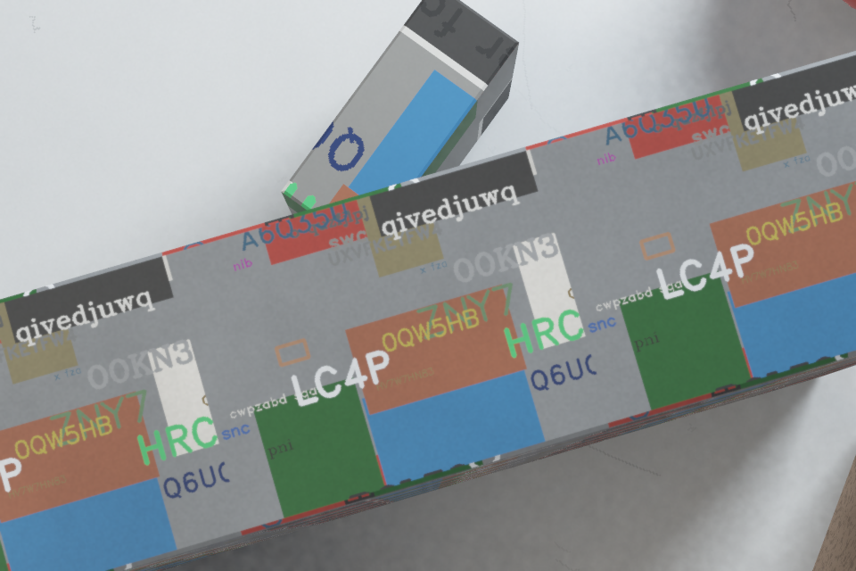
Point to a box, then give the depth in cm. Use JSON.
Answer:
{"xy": [412, 107], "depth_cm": 62.5}

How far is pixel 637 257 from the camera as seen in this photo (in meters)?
0.405

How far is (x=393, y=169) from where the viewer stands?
62.4 cm

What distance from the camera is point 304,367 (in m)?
0.404

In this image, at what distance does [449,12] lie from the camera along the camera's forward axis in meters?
0.628

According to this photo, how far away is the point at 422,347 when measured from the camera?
0.404m

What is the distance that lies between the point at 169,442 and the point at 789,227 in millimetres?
113

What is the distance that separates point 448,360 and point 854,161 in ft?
0.258

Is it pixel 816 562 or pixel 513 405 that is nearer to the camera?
pixel 513 405

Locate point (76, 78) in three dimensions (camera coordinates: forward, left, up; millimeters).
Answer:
(714, 107, 63)

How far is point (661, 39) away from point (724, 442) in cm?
12.4

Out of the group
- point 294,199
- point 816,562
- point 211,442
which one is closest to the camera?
point 211,442

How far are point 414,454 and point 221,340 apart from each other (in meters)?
0.039

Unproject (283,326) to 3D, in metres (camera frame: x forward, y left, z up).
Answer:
(0.404, 0.025, -0.007)

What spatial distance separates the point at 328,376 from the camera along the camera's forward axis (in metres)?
0.404

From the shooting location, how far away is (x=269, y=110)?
71.4cm

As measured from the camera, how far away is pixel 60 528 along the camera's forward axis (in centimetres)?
40.1
